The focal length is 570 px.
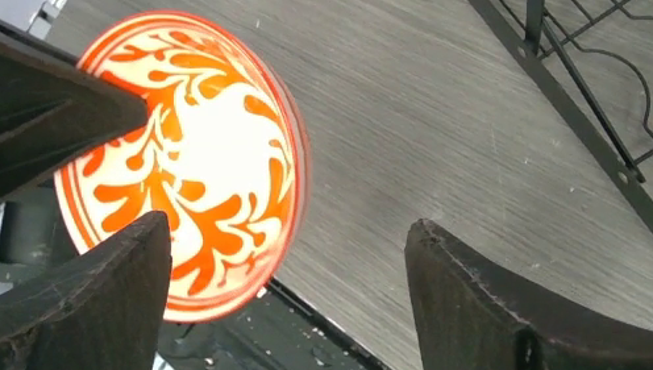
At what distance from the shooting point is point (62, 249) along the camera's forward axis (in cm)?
37.3

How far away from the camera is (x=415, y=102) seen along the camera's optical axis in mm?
434

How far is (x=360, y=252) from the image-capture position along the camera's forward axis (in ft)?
1.419

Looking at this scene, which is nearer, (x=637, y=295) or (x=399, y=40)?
(x=637, y=295)

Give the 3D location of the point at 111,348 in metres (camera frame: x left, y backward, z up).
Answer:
(0.038, -0.100, -0.029)

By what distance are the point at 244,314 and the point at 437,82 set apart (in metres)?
0.235

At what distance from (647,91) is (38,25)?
1.898 ft

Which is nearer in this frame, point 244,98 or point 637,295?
point 244,98

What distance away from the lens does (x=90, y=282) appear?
9.5 cm

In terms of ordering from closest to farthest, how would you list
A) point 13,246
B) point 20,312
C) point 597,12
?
point 20,312 → point 13,246 → point 597,12

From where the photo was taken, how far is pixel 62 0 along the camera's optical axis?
0.577 m

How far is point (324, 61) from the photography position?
46.4cm

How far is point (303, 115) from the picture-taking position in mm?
464

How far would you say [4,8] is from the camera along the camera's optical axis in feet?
2.014

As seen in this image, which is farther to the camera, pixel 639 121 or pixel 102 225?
pixel 639 121

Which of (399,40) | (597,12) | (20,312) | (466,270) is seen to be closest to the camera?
(20,312)

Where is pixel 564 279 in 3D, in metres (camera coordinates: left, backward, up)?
(-0.156, -0.385, -0.062)

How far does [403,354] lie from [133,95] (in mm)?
274

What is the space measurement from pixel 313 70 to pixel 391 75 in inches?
2.59

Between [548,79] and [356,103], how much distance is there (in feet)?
0.493

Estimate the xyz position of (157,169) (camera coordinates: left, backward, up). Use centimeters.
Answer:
(7.7, -25.4, 0.7)

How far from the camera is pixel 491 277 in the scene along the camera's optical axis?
102 mm

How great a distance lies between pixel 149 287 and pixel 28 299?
0.039 metres
